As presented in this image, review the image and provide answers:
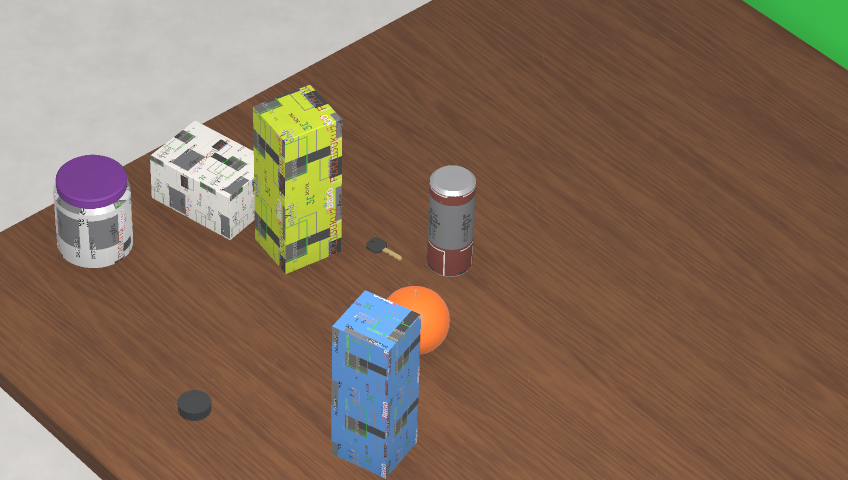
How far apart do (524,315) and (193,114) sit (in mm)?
1751

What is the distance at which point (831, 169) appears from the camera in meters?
3.917

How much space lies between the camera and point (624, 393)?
362.6cm

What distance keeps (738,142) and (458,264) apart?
1.407 ft

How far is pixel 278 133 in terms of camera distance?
11.899 feet

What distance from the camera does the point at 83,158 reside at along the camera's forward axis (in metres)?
3.735

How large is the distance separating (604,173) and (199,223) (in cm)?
49.6

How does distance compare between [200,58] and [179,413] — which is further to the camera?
[200,58]

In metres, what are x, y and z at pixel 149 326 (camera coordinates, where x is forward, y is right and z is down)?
(3.687, -0.314, 0.099)

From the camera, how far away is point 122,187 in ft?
12.145

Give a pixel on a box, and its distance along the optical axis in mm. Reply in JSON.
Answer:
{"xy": [375, 383], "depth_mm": 3431}

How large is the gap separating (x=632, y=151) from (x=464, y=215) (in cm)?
32.6

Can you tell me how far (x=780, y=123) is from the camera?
3.978 meters

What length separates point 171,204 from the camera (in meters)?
3.831

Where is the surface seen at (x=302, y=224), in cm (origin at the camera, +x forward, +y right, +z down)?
(372.0, -14.0, -1.8)

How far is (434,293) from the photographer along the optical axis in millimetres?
3643

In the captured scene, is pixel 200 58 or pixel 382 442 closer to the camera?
pixel 382 442
